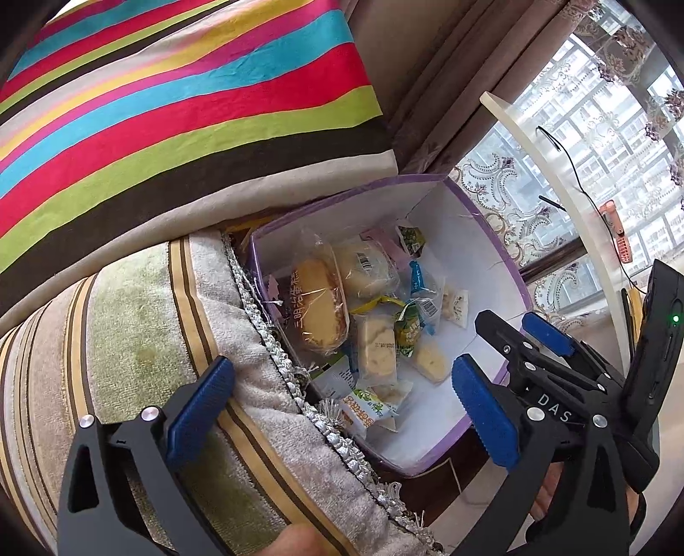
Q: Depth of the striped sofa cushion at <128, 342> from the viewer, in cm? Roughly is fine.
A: 8 centimetres.
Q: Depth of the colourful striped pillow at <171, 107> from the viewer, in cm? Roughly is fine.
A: 18 centimetres.
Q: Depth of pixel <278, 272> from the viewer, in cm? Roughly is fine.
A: 28 centimetres.
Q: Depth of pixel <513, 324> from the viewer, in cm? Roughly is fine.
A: 32 centimetres.
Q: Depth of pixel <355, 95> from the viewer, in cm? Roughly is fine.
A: 24 centimetres.
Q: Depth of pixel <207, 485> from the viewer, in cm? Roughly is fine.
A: 7 centimetres.
